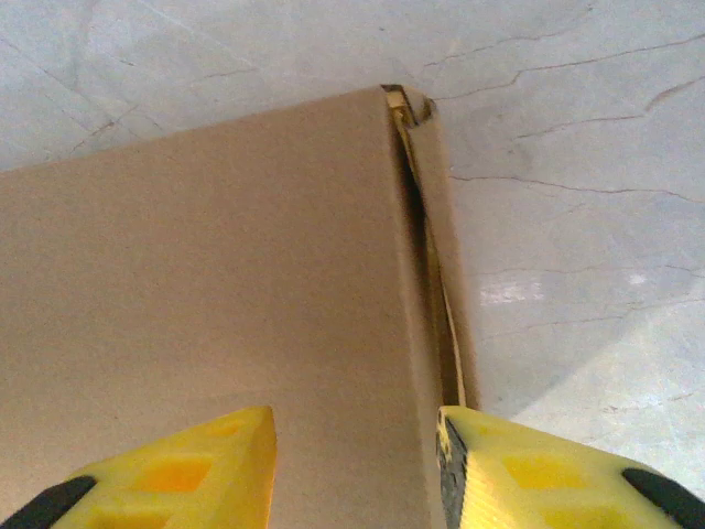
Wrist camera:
**Question:** I'd like to know the distance between the spot at [19, 328] and the spot at [394, 58].
Options: 25.3 cm | 14.5 cm | 8.3 cm | 44.2 cm
**Answer:** 14.5 cm

**Question:** need distance the spot at [568, 472] to the spot at [24, 429]
Options: 24.1 cm | 15.6 cm
**Answer:** 15.6 cm

**Question:** Is the spot at [568, 472] located more distant from the camera compared to the spot at [446, 111]?
Options: No | Yes
**Answer:** No

**Question:** Say whether the spot at [127, 259] is located less than 5 cm from the camera that shot this.
Options: No | Yes
**Answer:** No

**Question:** Tell me how far into the scene the spot at [19, 328] sits, measured from the camera.
Options: 13.9 cm | 28.0 cm | 6.9 cm
**Answer:** 13.9 cm

**Question:** Guess how far the spot at [99, 387] is from the lens.
Options: 12.7 cm | 23.5 cm
**Answer:** 12.7 cm

**Question:** depth from camera for the spot at [394, 58]
Options: 1.2 cm | 5.7 cm | 2.7 cm | 12.3 cm
**Answer:** 12.3 cm

**Question:** Please tell me the depth of the spot at [24, 429] as seen from the camera.
Options: 13.7 cm | 9.4 cm
**Answer:** 13.7 cm

